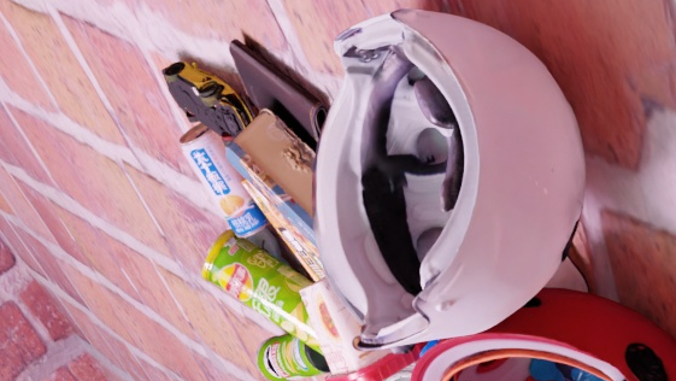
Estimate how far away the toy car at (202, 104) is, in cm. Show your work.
Edge pixels: (161, 71), (248, 123)
Actual size ≈ 10.9 cm
Size in the image = √((248 - 161)² + (123 - 71)²) = 101 px
Focal length ≈ 1110 px
Distance = focal length · actual size / size in the image = 1110 · 10.9 / 101 = 119.8 cm
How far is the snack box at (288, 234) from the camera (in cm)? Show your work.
Edge pixels: (251, 177), (322, 278)
Actual size ≈ 14.0 cm
Size in the image = √((322 - 251)² + (278 - 177)²) = 123 px
Distance = focal length · actual size / size in the image = 1110 · 14.0 / 123 = 126.3 cm
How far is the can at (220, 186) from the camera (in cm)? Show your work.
Edge pixels: (191, 127), (257, 234)
Actual size ≈ 14.7 cm
Size in the image = √((257 - 191)² + (234 - 127)²) = 126 px
Distance = focal length · actual size / size in the image = 1110 · 14.7 / 126 = 129.5 cm
